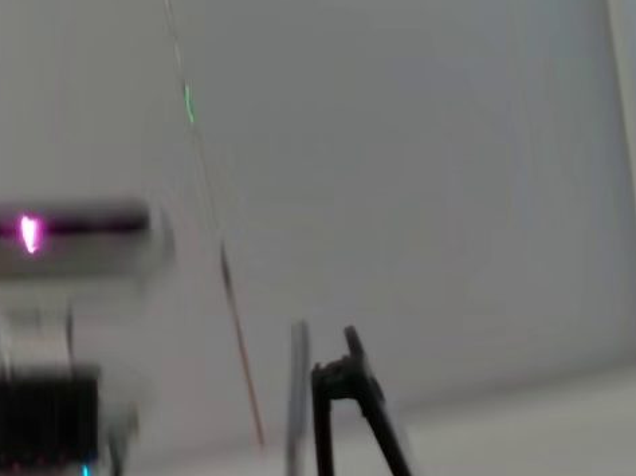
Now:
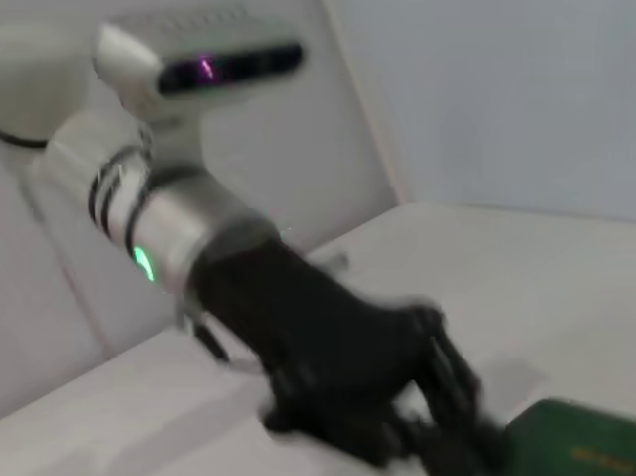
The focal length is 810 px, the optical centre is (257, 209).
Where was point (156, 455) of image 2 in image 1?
out of view
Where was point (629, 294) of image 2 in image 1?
out of view
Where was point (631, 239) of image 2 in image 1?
out of view
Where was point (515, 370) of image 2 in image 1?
out of view
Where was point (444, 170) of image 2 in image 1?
out of view
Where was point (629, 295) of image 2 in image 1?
out of view
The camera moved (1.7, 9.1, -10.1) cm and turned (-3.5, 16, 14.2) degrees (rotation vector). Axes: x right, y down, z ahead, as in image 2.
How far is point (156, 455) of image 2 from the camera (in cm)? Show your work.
Match in image 1: out of view, so can't triangulate
Depth by eye ≈ 62.2 cm
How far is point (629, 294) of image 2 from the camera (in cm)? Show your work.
Match in image 1: out of view, so can't triangulate
Depth by eye ≈ 58.7 cm
